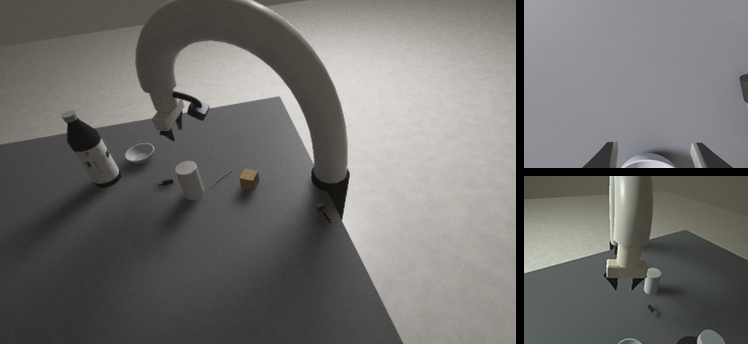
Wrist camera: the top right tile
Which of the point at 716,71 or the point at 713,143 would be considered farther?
the point at 713,143

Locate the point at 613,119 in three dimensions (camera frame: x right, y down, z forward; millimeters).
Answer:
(-26, 41, 207)

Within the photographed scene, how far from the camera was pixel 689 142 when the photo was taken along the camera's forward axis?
21.2 centimetres

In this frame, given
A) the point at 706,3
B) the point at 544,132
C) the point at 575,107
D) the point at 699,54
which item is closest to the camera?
the point at 706,3

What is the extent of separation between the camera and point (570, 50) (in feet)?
0.560

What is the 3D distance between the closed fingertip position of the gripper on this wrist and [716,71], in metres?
0.109

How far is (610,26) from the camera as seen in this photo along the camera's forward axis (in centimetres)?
15.6

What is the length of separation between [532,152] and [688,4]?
270 mm

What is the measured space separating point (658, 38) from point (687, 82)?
0.052 m

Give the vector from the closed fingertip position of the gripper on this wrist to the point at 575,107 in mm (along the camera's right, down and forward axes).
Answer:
(-78, -5, 114)

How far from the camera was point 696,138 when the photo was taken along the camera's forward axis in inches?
8.19

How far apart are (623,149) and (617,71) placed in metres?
0.110

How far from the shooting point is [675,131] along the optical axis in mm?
206

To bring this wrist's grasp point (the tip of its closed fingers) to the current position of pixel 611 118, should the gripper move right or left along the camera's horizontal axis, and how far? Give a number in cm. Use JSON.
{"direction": "left", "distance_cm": 3.7}

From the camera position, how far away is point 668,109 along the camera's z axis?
0.629 feet

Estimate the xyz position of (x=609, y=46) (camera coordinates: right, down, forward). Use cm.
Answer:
(-2.5, -3.5, 16.5)

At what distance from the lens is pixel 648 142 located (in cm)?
21.9

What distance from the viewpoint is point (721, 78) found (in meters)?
0.169

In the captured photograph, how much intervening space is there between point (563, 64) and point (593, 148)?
120 mm

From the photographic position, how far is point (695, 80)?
0.566ft

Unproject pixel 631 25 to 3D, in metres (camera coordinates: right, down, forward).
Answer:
(-0.004, -0.050, 0.154)

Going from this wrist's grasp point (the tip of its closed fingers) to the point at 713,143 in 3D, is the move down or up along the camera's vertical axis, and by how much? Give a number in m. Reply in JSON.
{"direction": "down", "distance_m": 0.038}

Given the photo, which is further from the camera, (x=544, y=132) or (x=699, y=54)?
(x=544, y=132)

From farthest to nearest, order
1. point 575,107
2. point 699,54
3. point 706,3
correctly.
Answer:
point 575,107
point 699,54
point 706,3

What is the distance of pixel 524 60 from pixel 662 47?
13.8 cm

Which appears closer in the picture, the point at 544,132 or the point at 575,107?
the point at 575,107

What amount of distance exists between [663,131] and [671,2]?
0.450ft
